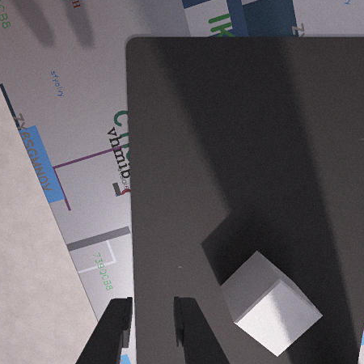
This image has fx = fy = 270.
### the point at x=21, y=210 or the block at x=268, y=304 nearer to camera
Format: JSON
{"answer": "block at x=268, y=304"}

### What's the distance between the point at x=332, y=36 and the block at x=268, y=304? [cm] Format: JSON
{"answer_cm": 20.5}

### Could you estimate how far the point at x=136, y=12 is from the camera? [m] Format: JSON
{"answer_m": 0.194}

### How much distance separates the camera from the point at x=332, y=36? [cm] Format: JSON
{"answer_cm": 21.1}

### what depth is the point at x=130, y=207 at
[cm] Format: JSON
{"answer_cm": 22.3}

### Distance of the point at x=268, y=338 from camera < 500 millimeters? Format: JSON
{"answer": true}

